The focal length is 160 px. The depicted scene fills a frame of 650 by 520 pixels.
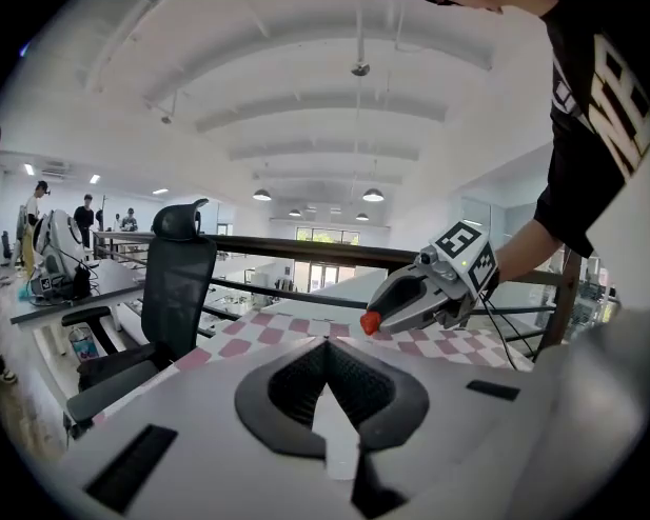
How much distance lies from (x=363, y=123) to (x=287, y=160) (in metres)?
2.60

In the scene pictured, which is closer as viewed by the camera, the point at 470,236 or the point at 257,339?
the point at 470,236

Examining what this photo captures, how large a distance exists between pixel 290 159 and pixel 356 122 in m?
2.33

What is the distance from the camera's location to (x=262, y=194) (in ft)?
13.78

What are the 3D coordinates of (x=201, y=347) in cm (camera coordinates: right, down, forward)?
(-31.8, 22.7, 32.0)

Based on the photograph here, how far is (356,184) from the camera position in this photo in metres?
5.38

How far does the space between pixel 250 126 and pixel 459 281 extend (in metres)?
4.81

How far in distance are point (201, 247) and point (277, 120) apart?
160.43 inches

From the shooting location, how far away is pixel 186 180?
3.07 m

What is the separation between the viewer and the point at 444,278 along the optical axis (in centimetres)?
19.3

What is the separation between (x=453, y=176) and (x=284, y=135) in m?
4.05

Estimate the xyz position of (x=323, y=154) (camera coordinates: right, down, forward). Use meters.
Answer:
(-0.032, -2.993, 4.024)

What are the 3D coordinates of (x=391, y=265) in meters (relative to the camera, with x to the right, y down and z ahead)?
(0.259, 0.022, 0.594)

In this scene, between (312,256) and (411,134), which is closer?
(312,256)

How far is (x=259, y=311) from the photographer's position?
1.917ft

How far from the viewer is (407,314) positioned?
0.19m

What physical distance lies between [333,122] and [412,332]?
4.17 metres

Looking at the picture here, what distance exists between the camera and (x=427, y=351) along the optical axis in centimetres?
39.5

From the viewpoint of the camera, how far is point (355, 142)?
350.0 cm

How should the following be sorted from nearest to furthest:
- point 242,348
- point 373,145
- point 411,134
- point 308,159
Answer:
point 242,348, point 411,134, point 373,145, point 308,159

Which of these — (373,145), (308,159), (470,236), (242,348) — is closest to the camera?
(470,236)

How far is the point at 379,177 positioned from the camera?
5.03 metres

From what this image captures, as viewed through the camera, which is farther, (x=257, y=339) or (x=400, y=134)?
(x=400, y=134)
